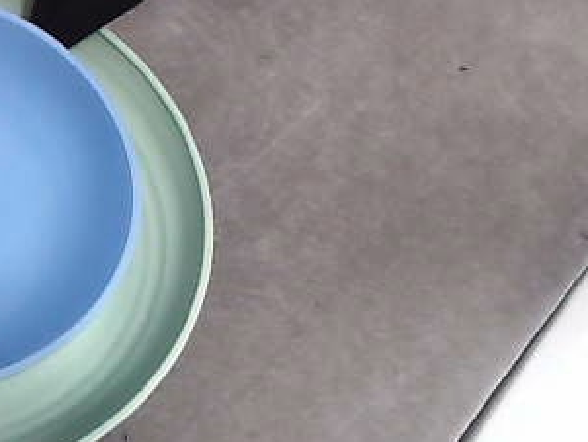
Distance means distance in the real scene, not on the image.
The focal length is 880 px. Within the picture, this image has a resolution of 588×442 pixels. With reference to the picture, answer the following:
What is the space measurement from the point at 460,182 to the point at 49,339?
21.7 centimetres

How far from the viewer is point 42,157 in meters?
0.329

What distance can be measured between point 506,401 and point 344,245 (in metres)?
0.096

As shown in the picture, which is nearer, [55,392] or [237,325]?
[55,392]

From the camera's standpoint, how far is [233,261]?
36.6 centimetres

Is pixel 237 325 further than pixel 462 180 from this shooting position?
No

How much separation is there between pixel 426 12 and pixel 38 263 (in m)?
0.251

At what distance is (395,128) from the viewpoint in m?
0.427

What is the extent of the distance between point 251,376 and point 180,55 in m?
0.150

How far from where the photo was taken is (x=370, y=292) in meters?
0.380

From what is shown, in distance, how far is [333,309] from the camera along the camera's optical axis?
0.370 m

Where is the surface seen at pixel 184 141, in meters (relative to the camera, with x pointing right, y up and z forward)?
(-0.043, 0.031, 0.355)

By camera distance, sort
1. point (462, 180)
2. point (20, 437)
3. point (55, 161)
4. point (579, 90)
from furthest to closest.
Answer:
1. point (579, 90)
2. point (462, 180)
3. point (55, 161)
4. point (20, 437)

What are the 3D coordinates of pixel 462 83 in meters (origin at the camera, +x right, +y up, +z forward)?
(0.083, 0.068, 0.456)

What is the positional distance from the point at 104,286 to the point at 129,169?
0.042 meters

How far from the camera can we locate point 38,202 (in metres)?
0.328

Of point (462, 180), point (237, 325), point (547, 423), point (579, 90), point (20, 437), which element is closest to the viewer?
point (20, 437)

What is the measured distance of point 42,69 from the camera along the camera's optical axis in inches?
12.42

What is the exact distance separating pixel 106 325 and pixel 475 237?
0.597 ft

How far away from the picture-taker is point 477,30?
47.7cm

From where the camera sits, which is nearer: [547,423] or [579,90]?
[547,423]

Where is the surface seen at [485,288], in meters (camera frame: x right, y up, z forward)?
(0.086, -0.031, 0.402)

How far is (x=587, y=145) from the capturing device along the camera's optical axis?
18.31 inches
